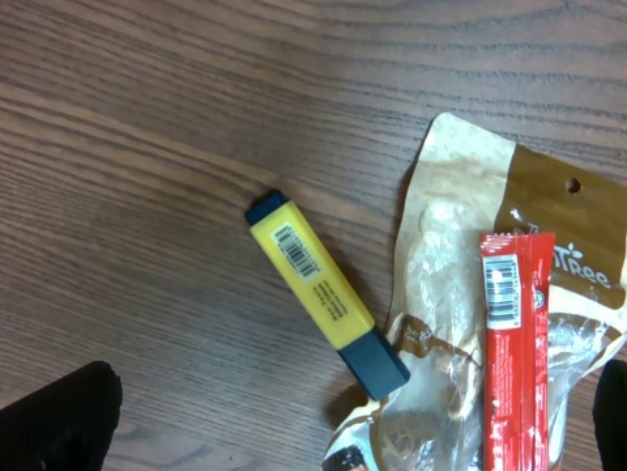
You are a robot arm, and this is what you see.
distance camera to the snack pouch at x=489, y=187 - 20.2 centimeters
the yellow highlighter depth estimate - 20.4 centimeters
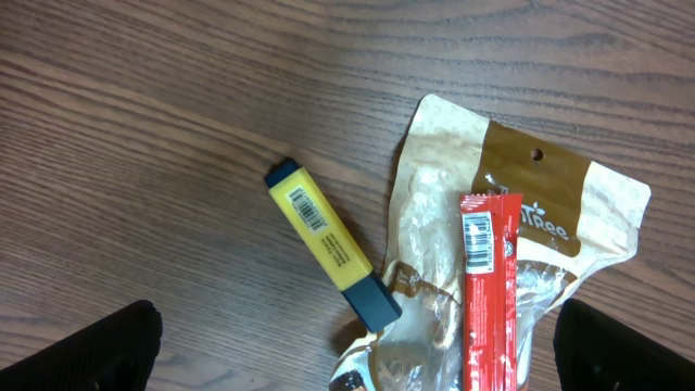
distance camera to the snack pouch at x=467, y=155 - 20.3 centimeters
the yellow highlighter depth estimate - 20.4 centimeters
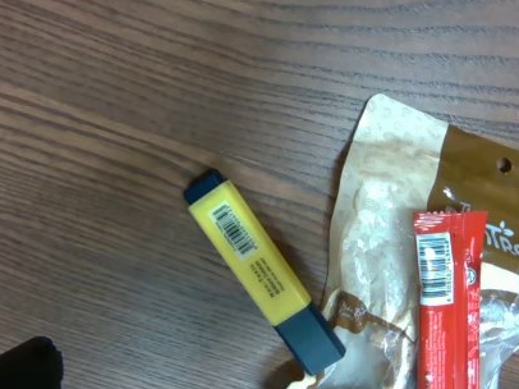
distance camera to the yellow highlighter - 20.4 centimeters
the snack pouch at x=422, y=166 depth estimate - 20.2 centimeters
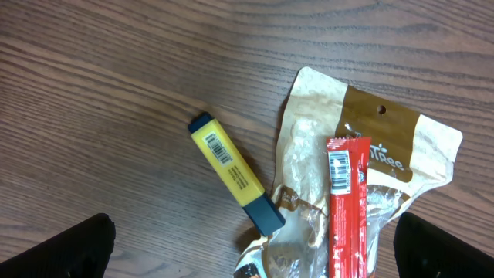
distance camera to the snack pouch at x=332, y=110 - 20.3 centimeters
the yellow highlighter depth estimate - 20.4 centimeters
